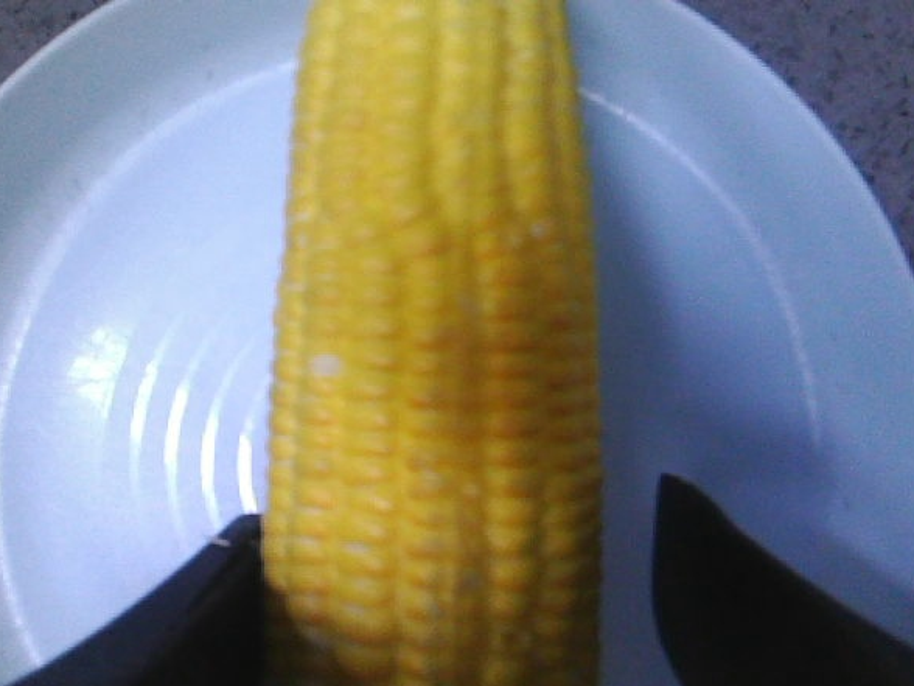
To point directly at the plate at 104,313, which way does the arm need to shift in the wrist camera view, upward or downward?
up
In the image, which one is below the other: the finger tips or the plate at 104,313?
the finger tips
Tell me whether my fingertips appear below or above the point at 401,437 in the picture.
below
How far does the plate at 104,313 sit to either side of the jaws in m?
0.07 to the left
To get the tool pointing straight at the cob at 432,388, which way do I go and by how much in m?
0.01 to the left, then 0.04 up
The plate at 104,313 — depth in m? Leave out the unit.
0.14
